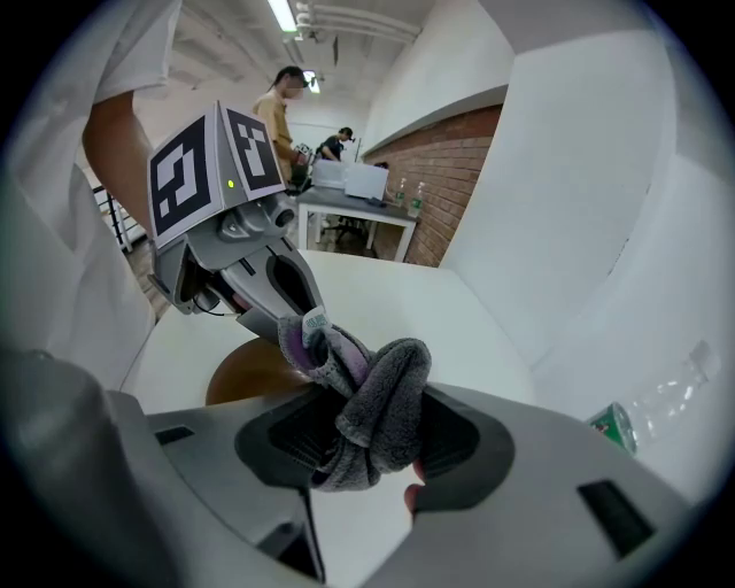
- Guess how far the bunched grey cloth at <376, 402> is from the lens. Answer in a sentence.
- Looking through the camera, the bunched grey cloth at <376, 402> is about 3.2 inches away.
- What's the as-the-crow-flies distance from the surface at <246, 268> to the surface at <507, 165>? Answer in a sentence.
- The surface at <246, 268> and the surface at <507, 165> sit about 20.7 inches from each other.
- What's the 3D distance the bowl at <248, 373> to the bunched grey cloth at <376, 402>? Answer in a sentence.
- The vector from the bowl at <248, 373> to the bunched grey cloth at <376, 402> has a length of 4.5 inches.
- Compute the depth of the surface at <496, 343> in camera coordinates. Answer in a sentence.
- Along the camera's viewing axis, the surface at <496, 343> is 10.8 inches out.
- Compute the depth of the bowl at <248, 373> in camera coordinates. Answer in a sentence.
- The bowl at <248, 373> sits 4.8 inches from the camera.
